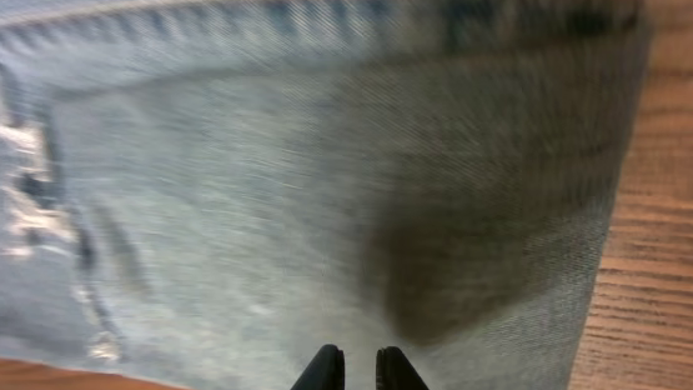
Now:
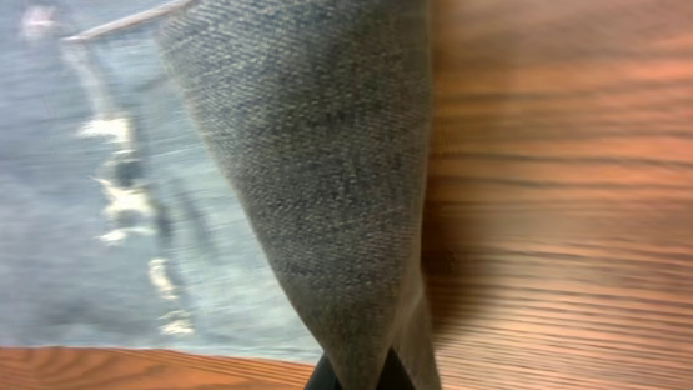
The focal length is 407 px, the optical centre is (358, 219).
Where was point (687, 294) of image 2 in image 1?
out of view
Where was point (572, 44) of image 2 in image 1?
out of view
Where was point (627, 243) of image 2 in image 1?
[634, 193]
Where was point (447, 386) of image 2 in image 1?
hidden
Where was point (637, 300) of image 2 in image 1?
[645, 273]
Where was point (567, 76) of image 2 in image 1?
out of view
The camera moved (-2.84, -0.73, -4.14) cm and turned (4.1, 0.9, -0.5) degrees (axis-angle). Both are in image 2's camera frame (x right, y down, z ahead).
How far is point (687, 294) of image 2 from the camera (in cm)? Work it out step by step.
In image 1: out of view, so can't triangulate
Depth ≈ 14.8 cm
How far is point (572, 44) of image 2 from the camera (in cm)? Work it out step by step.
In image 1: out of view, so can't triangulate
Depth ≈ 13.3 cm
